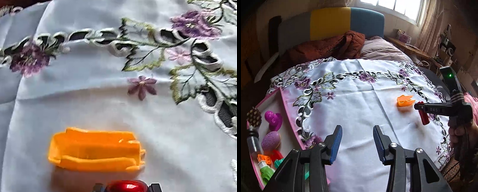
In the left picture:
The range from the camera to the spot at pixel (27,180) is 15.0 centimeters.
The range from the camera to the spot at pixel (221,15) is 25.2 centimeters.
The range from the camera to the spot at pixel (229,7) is 26.5 centimeters.
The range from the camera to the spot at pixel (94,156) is 15.0 centimeters.
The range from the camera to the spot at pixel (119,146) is 15.0 centimeters.
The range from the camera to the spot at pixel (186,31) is 23.3 centimeters.
